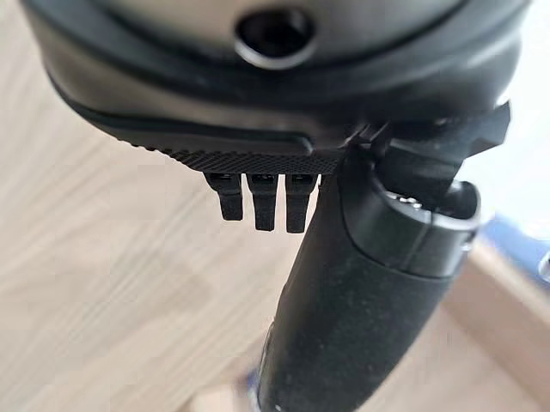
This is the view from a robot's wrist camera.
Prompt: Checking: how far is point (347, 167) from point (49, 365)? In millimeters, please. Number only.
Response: 340

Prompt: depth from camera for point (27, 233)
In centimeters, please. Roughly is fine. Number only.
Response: 18

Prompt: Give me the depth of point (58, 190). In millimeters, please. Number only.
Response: 175

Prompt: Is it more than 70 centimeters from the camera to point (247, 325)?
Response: No

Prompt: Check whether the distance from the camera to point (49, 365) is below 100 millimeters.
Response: No

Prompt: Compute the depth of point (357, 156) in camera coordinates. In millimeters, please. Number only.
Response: 64

